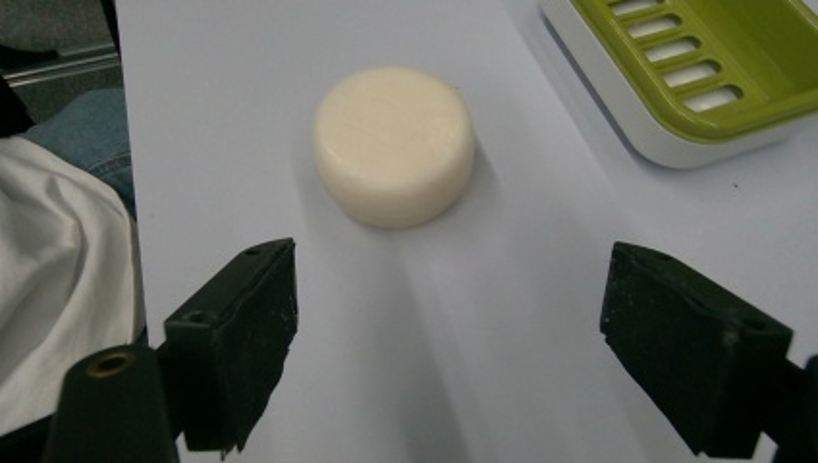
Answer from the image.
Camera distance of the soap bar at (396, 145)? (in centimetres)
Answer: About 15.3 centimetres.
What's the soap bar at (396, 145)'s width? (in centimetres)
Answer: About 6.2 centimetres.
